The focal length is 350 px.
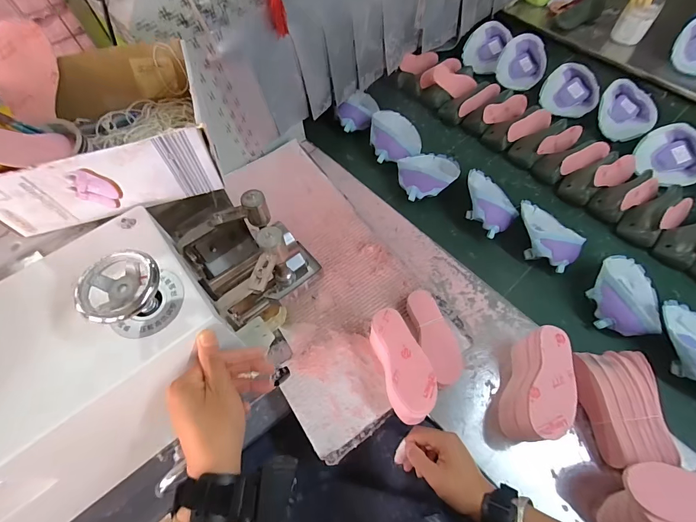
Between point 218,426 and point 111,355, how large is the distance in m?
0.11

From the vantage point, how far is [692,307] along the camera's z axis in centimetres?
63.6

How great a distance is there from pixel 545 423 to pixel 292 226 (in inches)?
20.16

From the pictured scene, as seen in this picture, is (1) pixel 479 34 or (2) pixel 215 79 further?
(1) pixel 479 34

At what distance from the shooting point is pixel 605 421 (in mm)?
487

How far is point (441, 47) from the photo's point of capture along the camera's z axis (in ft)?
3.33

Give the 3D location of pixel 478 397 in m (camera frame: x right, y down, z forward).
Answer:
(0.202, 0.211, 0.542)

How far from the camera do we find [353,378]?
1.818 feet

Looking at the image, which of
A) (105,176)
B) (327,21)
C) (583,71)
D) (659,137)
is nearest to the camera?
(105,176)

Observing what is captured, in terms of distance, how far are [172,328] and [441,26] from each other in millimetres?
947

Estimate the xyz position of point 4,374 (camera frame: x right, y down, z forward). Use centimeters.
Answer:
(-30.4, 10.0, 31.1)

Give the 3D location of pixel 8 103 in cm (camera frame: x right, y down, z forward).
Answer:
(-38.8, -18.0, 40.1)

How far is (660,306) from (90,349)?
83.2 centimetres

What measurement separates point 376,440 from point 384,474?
47 millimetres

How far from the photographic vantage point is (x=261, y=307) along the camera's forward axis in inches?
19.58

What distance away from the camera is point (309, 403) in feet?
1.75

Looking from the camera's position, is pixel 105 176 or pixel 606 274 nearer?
pixel 105 176

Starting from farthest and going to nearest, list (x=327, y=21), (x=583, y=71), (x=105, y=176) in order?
1. (x=583, y=71)
2. (x=327, y=21)
3. (x=105, y=176)

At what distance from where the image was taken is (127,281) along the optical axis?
304mm

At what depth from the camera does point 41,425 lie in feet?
0.94

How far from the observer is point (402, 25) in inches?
31.15

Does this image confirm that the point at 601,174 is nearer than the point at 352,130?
Yes

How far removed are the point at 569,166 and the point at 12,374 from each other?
3.037 feet
